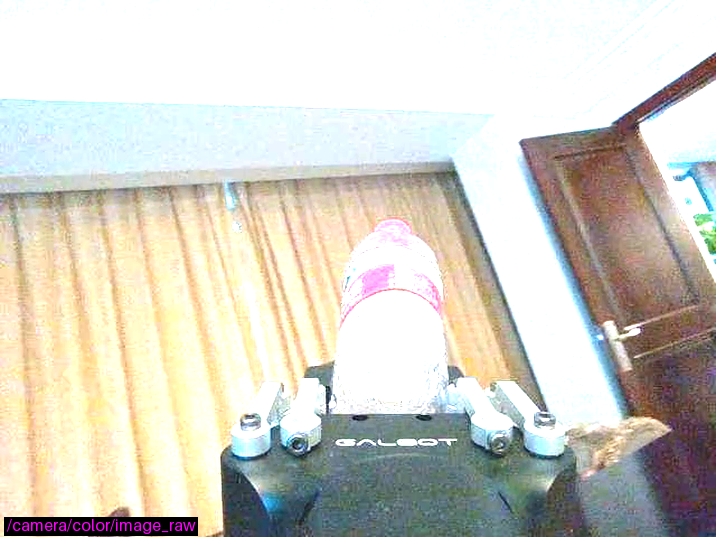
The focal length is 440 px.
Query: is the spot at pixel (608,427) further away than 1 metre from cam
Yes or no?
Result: Yes.
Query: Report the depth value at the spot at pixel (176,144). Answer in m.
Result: 2.0 metres.
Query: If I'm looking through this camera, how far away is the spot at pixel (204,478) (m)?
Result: 2.0 metres.
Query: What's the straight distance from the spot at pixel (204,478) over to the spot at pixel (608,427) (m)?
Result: 1.7 metres.
